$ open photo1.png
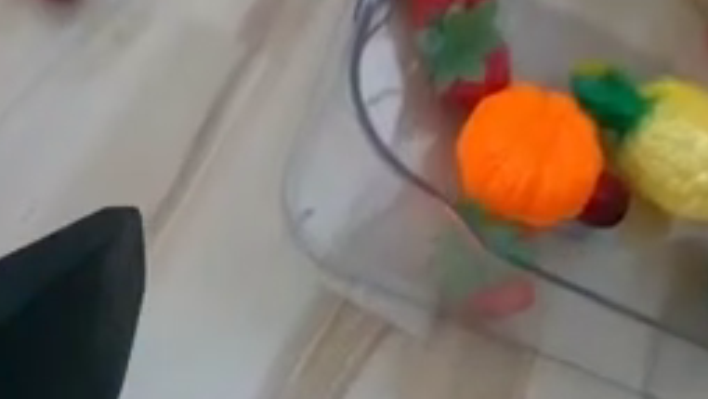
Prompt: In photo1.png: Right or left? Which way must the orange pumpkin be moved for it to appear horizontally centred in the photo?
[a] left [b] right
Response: a

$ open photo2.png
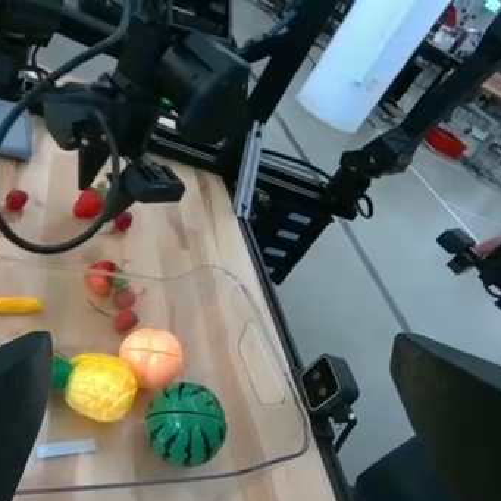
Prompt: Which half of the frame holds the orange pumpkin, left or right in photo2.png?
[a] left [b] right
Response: a

